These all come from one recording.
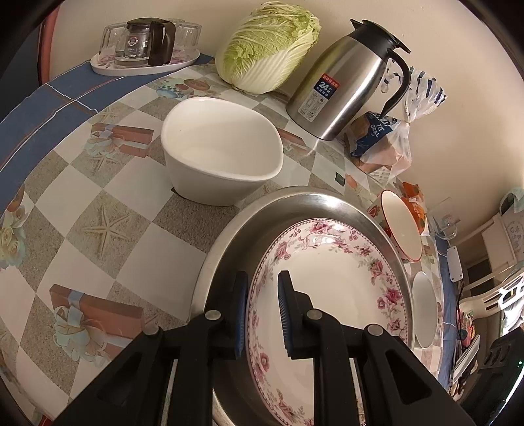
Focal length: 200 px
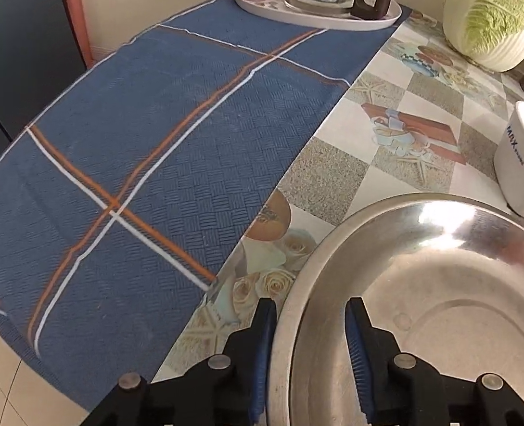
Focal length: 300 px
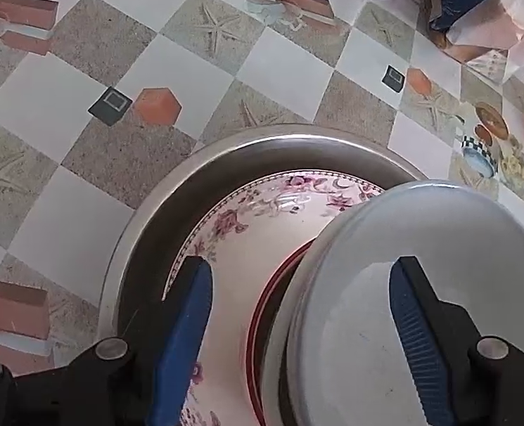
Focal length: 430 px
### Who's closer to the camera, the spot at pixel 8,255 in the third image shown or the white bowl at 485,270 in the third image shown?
That would be the white bowl at 485,270 in the third image shown.

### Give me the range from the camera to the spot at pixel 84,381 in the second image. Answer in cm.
Approximately 13.1 cm.

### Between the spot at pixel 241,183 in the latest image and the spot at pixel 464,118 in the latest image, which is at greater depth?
The spot at pixel 464,118 in the latest image.

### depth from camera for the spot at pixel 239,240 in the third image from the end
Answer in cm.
It's 12.3 cm away.

